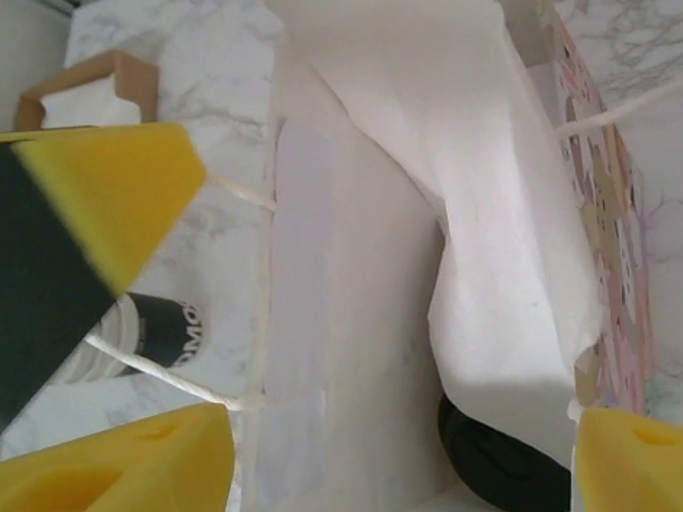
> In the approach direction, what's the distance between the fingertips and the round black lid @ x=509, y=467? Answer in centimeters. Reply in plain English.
The gripper's remaining advance to be level with the round black lid @ x=509, y=467 is 14.1 cm.
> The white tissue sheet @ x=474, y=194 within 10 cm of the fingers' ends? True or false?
false
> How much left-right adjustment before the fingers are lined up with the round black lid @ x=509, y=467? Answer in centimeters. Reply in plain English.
Centering the tool tip on the round black lid @ x=509, y=467 calls for a sideways translation of 5.3 cm to the right.
